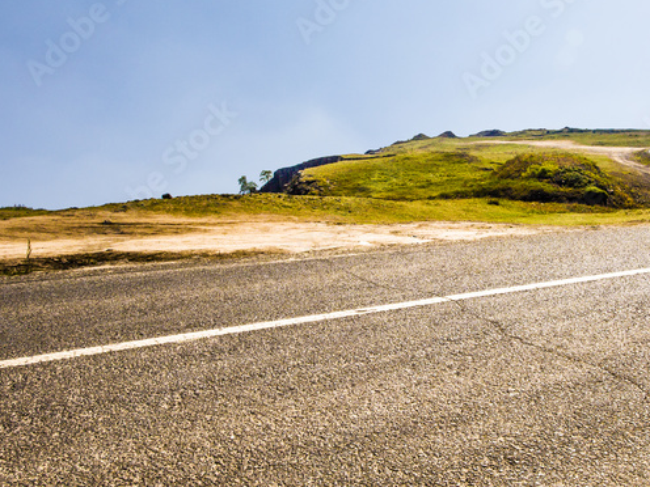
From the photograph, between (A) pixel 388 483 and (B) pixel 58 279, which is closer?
(A) pixel 388 483

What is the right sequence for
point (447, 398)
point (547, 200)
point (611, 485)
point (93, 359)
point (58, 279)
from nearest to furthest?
point (611, 485)
point (447, 398)
point (93, 359)
point (58, 279)
point (547, 200)

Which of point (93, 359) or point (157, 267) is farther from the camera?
point (157, 267)

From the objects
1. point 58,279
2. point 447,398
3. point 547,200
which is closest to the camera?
point 447,398

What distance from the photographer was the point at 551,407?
10.5 feet

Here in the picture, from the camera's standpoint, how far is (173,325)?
208 inches

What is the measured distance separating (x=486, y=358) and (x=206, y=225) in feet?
37.6

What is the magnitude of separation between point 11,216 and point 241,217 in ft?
19.7

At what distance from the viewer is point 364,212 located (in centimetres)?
1792

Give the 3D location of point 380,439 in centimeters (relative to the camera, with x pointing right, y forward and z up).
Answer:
(32, 308, -105)

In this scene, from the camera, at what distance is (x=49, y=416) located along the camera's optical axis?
12.2 ft

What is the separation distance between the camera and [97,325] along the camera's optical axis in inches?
213

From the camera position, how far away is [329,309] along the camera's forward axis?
5427 mm

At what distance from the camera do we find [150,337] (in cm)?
499

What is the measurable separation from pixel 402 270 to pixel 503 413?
3.77 metres

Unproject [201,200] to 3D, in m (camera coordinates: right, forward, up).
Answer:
(-3.48, 18.27, 1.29)

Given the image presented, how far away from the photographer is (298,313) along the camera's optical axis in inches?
212

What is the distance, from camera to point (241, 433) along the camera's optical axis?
3.30m

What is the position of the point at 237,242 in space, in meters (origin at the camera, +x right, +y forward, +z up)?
(-1.53, 11.53, 0.02)

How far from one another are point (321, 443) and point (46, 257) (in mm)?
7912

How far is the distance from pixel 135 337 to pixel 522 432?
3263mm

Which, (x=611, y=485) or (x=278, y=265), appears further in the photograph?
(x=278, y=265)

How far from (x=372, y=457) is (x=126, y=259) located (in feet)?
25.0
